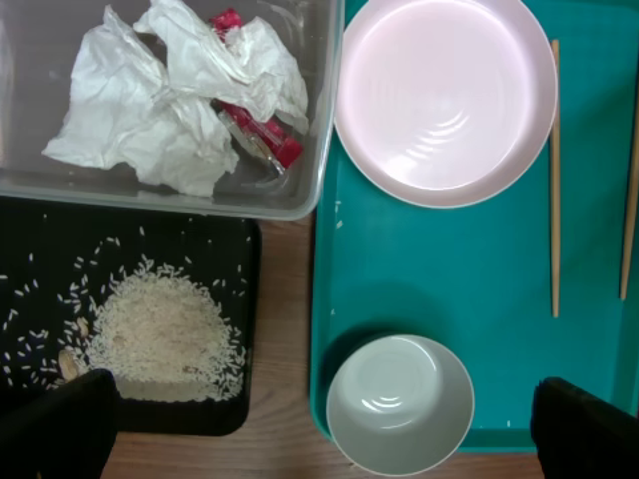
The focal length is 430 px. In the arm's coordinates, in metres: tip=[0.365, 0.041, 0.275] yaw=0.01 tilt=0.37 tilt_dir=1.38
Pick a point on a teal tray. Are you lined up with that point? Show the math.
Teal tray: at (434, 273)
Going straight down, the gripper lands at: (301, 250)
Error right in the picture ≈ 0.119 m
Error up in the picture ≈ -0.020 m
Picture right, in the arm's axes = (cos(yaw), sin(yaw)) = (cos(0.01), sin(0.01)) = (1.000, 0.010)
Picture up, in the arm's axes = (-sin(yaw), cos(yaw)) = (-0.010, 1.000)
Move = error right · picture right + error up · picture up = 0.119 · (1.000, 0.010) + (-0.020) · (-0.010, 1.000) = (0.119, -0.019) m
New position = tip + move = (0.365, 0.041) + (0.119, -0.019) = (0.484, 0.022) m
Length of the move = √(0.119² + (-0.019)²) = 0.121 m
Lined up (within 0.02 m)? 0.121 ≥ 0.02, so no
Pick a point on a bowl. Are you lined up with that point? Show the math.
Bowl: at (401, 390)
Going straight down, the gripper lands at: (301, 250)
Error right in the picture ≈ 0.092 m
Error up in the picture ≈ -0.128 m
Picture right, in the arm's axes = (cos(yaw), sin(yaw)) = (cos(0.01), sin(0.01)) = (1.000, 0.010)
Picture up, in the arm's axes = (-sin(yaw), cos(yaw)) = (-0.010, 1.000)
Move = error right · picture right + error up · picture up = 0.092 · (1.000, 0.010) + (-0.128) · (-0.010, 1.000) = (0.093, -0.127) m
New position = tip + move = (0.365, 0.041) + (0.093, -0.127) = (0.458, -0.086) m
Length of the move = √(0.093² + (-0.127)²) = 0.157 m
Lined up (within 0.02 m)? 0.157 ≥ 0.02, so no
